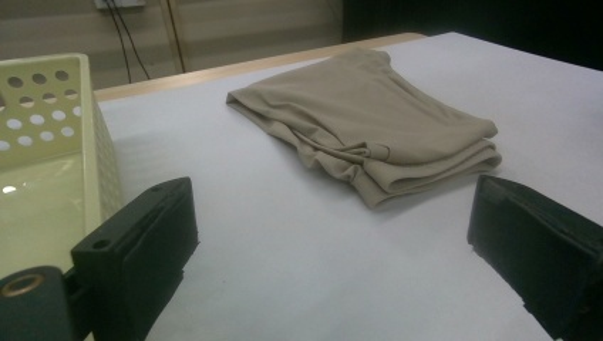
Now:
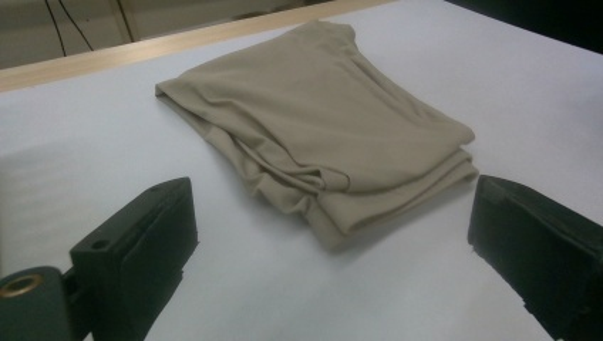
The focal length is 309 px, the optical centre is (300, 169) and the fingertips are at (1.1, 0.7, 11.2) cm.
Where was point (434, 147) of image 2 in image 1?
[460, 134]
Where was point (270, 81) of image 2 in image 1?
[320, 91]
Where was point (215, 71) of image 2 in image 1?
[275, 84]
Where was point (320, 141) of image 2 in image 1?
[363, 131]
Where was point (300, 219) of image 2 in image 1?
[348, 186]
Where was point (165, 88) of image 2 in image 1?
[236, 95]
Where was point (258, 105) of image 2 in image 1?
[311, 106]
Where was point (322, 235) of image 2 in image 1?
[366, 196]
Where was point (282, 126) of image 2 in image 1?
[332, 119]
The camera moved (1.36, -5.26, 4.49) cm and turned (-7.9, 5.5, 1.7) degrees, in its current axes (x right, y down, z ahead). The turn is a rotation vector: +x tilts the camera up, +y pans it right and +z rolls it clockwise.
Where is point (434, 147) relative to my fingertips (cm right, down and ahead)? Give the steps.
Match in image 1: (460, 134)
Lens distortion: small
Without the rotation = (460, 134) rotated by (7.9, -5.5, -1.7) degrees = (426, 88)
Parallax in y = 88 - 147 = -59 px
Pixels from centre = 88 - 169 = -81 px
Depth = (focal length × move down - pixels from centre × move ahead) / parallax = (309 × (-5.26) - (-81) × 4.49) / (-59) = (-1625.34 - (-363.69)) / (-59) = -1261.65 / (-59) = 21.4 cm
Right of the camera = (x - centre x) × depth / focal length = (434 - 300) × 21.4 / 309 = 9.3 cm
Down from the camera = (y - centre y) × depth / focal length = (147 - 169) × 21.4 / 309 = -1.5 cm
Offset = (right, down, depth) - fingertips = (9.3, -1.5, 21.4) - (1.1, 0.7, 11.2) = (8.2, -2.2, 10.2) cm
Would closing now pinch that exact spot? no
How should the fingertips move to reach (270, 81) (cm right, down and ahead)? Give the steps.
Match in image 1: (320, 91)
Lens distortion: small
Without the rotation = (320, 91) rotated by (7.9, -5.5, -1.7) degrees = (287, 44)
Parallax in y = 44 - 81 = -37 px
Pixels from centre = 44 - 169 = -125 px
Depth = (focal length × move down - pixels from centre × move ahead) / parallax = (309 × (-5.26) - (-125) × 4.49) / (-37) = (-1625.34 - (-561.25)) / (-37) = -1064.09 / (-37) = 28.8 cm
Right of the camera = (x - centre x) × depth / focal length = (270 - 300) × 28.8 / 309 = -2.8 cm
Down from the camera = (y - centre y) × depth / focal length = (81 - 169) × 28.8 / 309 = -8.2 cm
Offset = (right, down, depth) - fingertips = (-2.8, -8.2, 28.8) - (1.1, 0.7, 11.2) = (-3.9, -8.9, 17.6) cm
Would closing now pinch that exact spot? no
